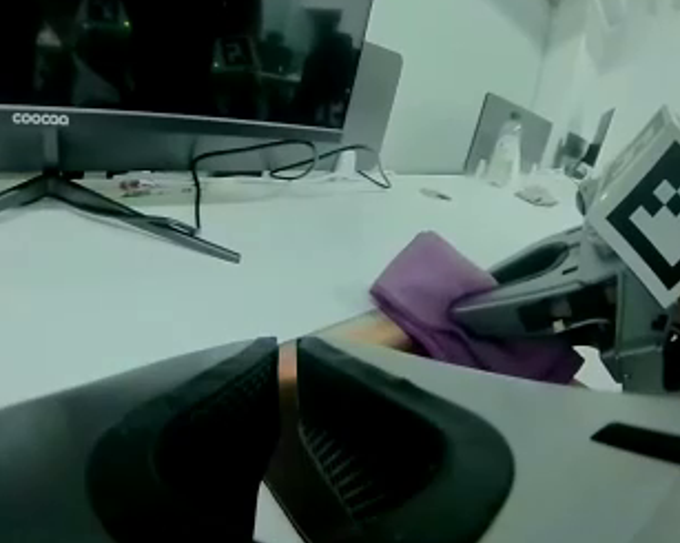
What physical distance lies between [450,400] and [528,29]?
6.517ft

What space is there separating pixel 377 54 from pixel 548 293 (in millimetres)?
488

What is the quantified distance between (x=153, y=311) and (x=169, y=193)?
21.2cm

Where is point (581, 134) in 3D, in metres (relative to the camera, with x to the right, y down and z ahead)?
(1.795, -0.875, 2.087)

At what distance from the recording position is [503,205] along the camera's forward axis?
749mm

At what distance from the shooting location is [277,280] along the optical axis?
0.291 meters

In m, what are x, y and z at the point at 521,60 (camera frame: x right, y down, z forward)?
(0.980, -1.003, 1.417)

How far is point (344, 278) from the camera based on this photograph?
0.322 metres

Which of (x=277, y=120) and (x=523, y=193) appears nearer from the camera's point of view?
(x=277, y=120)

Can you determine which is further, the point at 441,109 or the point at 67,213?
the point at 441,109

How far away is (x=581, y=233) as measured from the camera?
22.4 cm

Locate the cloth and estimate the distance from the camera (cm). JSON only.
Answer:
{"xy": [446, 289], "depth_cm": 26.4}

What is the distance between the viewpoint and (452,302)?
262mm

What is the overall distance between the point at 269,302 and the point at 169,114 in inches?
7.05

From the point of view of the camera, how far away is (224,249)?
29.4 centimetres

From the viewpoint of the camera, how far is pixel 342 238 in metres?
0.396

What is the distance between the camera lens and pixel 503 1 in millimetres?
1095

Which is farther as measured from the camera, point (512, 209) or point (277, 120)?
point (512, 209)
